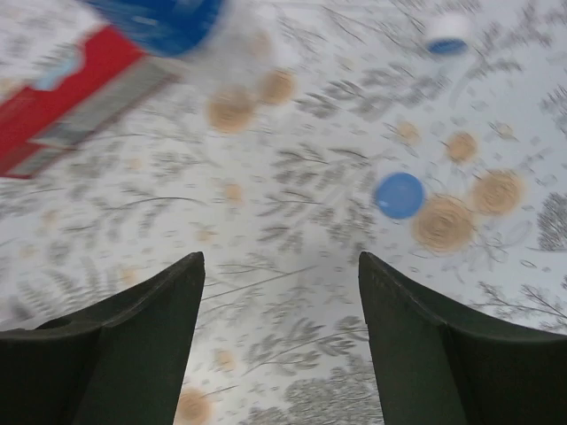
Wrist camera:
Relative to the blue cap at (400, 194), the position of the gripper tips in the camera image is lower.
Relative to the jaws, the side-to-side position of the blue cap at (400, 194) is 8.4 centimeters right.
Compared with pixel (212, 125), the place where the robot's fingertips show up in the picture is lower.
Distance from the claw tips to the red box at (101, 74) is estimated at 20.7 centimeters.
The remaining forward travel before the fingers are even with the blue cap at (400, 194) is 9.0 centimeters.
